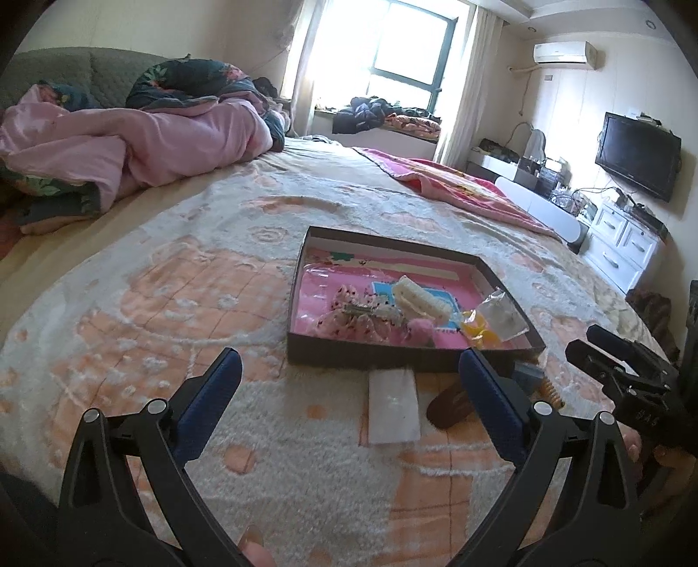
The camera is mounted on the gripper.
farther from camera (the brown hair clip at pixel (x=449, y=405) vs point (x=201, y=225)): point (x=201, y=225)
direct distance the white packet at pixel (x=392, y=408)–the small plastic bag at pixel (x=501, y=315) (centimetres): 19.3
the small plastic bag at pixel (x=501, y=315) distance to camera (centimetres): 29.4
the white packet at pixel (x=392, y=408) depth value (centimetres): 19.4
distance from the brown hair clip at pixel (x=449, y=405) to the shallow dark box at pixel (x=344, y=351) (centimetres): 10.4
